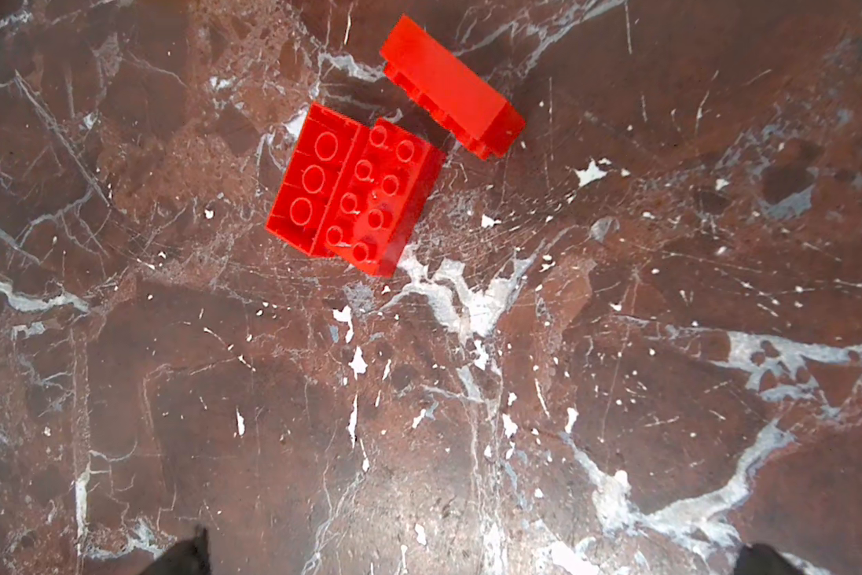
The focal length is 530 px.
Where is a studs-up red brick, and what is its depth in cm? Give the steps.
Location: (359, 178)
Edges: (330, 255), (381, 120)
Apparent span = sqrt((381 - 330)^2 + (255 - 120)^2) = 144 px
True span: about 6.4 cm
Depth = focal length * true span / apparent span = 530 * 6.4 / 144 = 23.6 cm
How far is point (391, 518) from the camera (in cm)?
25.9
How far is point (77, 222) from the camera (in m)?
0.351
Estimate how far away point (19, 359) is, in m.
0.367
